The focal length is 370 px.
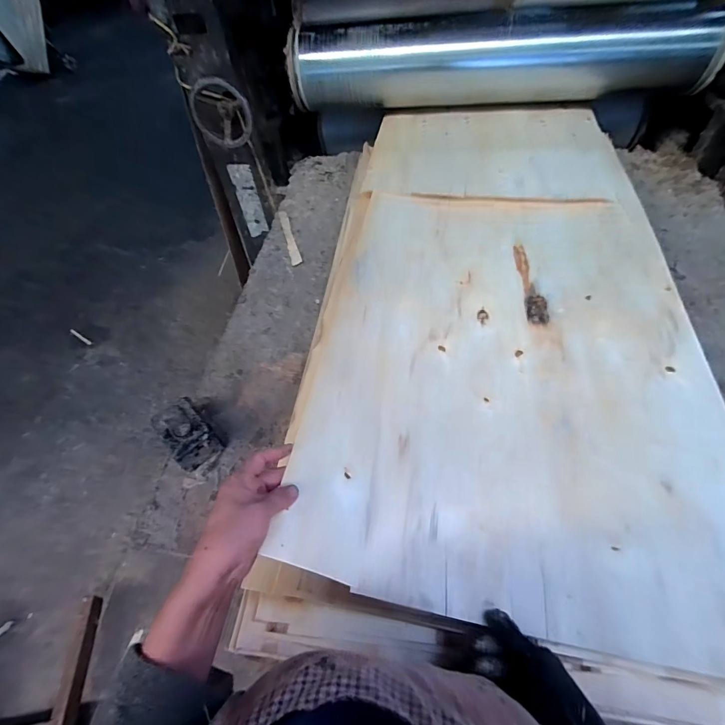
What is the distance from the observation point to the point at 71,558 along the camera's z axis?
4.427 feet

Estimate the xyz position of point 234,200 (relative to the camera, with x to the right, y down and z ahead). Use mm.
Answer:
(-421, -534, 1219)

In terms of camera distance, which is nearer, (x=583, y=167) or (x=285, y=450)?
(x=285, y=450)

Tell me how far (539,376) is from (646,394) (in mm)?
152

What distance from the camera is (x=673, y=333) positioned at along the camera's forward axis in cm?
62.9

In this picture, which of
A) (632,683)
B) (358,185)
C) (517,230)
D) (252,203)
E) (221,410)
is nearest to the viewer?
(632,683)

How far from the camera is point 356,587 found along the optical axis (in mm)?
410

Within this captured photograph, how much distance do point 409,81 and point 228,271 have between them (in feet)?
4.79

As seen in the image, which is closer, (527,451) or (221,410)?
(527,451)

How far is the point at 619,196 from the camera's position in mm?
840

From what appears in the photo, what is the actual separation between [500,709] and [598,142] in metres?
1.20

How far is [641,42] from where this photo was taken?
0.91 m

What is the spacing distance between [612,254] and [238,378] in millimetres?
797

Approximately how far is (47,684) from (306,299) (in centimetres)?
138.0

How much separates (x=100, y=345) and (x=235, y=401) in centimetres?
156.9

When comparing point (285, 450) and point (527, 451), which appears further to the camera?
point (527, 451)

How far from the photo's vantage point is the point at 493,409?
59.6cm

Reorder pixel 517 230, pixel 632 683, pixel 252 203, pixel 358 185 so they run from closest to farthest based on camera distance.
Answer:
pixel 632 683
pixel 517 230
pixel 358 185
pixel 252 203

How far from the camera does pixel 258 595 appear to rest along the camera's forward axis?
1.614 ft

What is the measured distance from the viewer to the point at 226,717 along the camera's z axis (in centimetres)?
27.9

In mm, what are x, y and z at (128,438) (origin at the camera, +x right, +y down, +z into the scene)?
(-1029, 332, 1624)

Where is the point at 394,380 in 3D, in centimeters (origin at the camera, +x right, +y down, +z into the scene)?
(5.1, 2.9, 59.6)

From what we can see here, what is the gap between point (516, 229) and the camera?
2.771 ft
